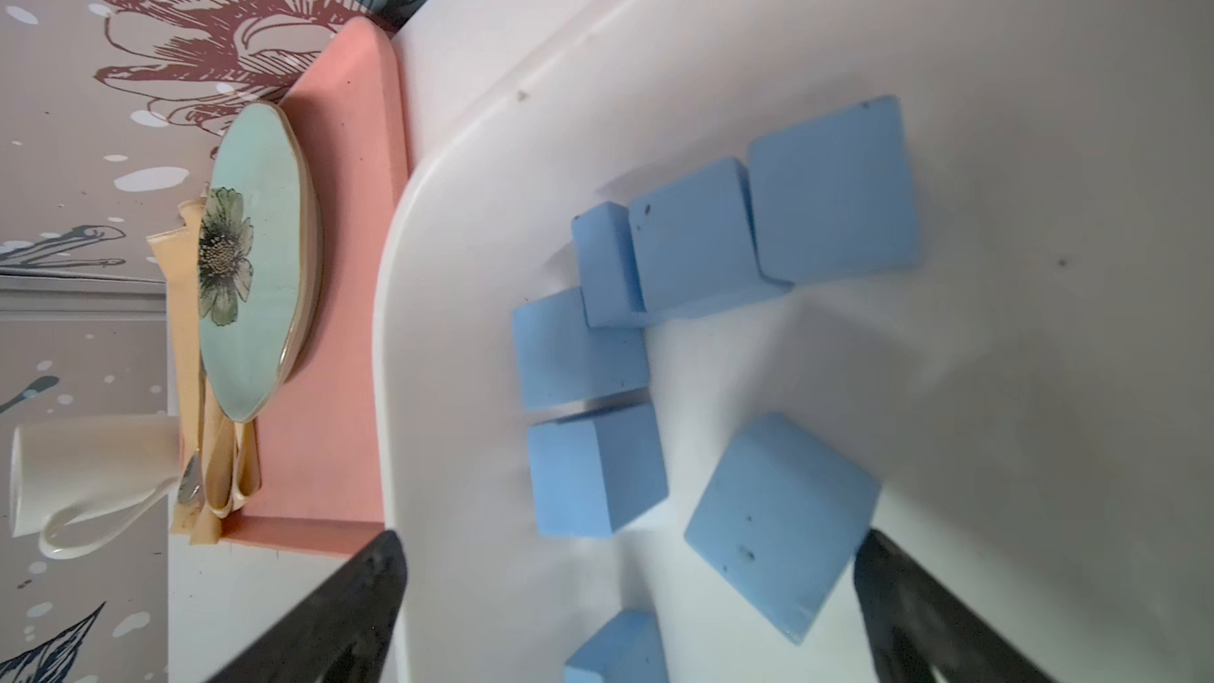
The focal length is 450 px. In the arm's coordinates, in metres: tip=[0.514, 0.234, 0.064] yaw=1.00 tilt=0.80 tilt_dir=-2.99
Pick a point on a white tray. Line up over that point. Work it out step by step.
White tray: at (1040, 380)
Spot straight below the gripper: (673, 526)
Error right in the picture ≈ 0.073 m
Error up in the picture ≈ 0.034 m
Picture right, in the arm's axes = (cos(yaw), sin(yaw)) = (cos(1.00), sin(1.00)) = (0.540, 0.841)
Picture up, in the arm's axes = (-sin(yaw), cos(yaw)) = (-0.841, 0.540)
Move = error right · picture right + error up · picture up = 0.073 · (0.540, 0.841) + 0.034 · (-0.841, 0.540) = (0.011, 0.080) m
Target = tip + move = (0.514, 0.234) + (0.011, 0.080) = (0.525, 0.314) m
Length of the move = √(0.011² + 0.080²) = 0.081 m
Lined up to begin with (within 0.02 m)? 0.081 ≥ 0.02, so no
